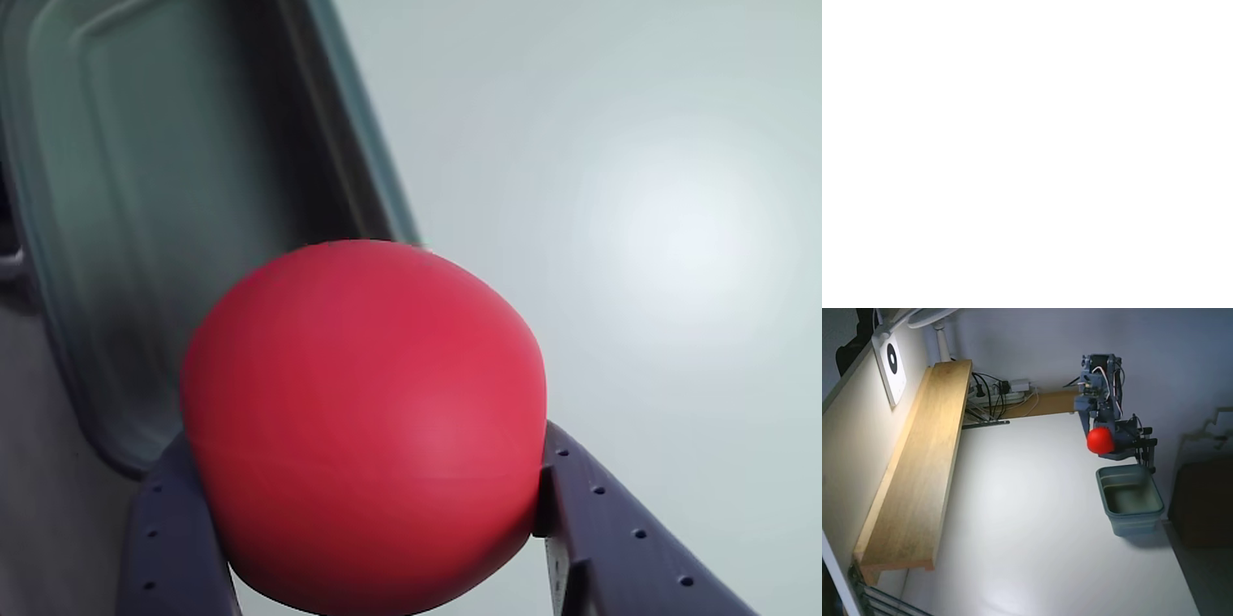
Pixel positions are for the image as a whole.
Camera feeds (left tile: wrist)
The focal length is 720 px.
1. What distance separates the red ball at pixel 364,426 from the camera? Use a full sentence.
Along the camera's viewing axis, the red ball at pixel 364,426 is 96 millimeters out.
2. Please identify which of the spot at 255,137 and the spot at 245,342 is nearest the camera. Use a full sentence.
Of the spot at 245,342 and the spot at 255,137, the one nearer the lens is the spot at 245,342.
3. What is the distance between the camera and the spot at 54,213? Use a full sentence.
The range from the camera to the spot at 54,213 is 221 millimeters.
